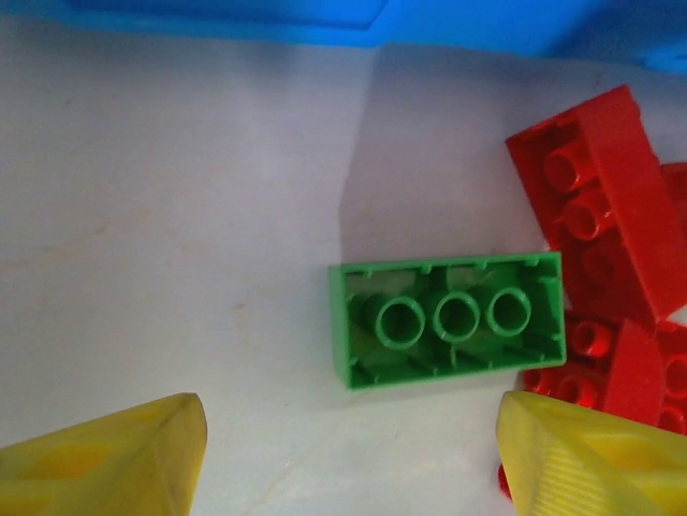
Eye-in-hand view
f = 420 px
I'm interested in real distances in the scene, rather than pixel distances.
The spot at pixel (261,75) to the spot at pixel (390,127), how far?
0.041 m
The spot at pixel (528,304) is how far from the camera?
0.117 m
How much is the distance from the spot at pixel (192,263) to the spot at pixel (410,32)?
0.082 m
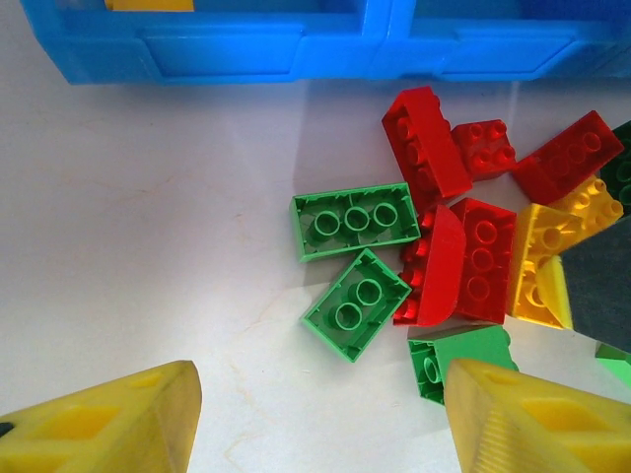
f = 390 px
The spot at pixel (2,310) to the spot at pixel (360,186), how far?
0.192 m
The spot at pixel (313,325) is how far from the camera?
0.182 m
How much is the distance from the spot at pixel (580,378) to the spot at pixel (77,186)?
0.302 m
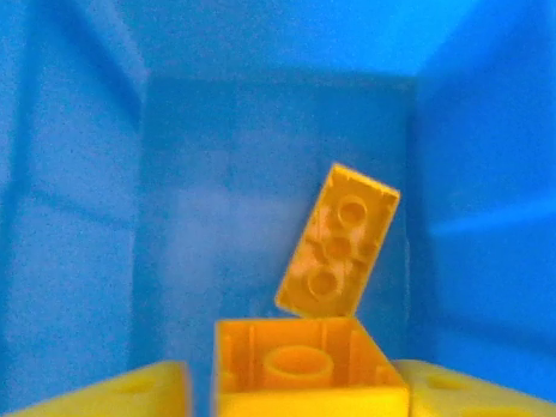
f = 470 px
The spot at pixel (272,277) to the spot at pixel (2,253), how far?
0.122 m
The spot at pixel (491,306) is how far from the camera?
0.145 m
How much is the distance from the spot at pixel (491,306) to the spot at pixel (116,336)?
0.139 m
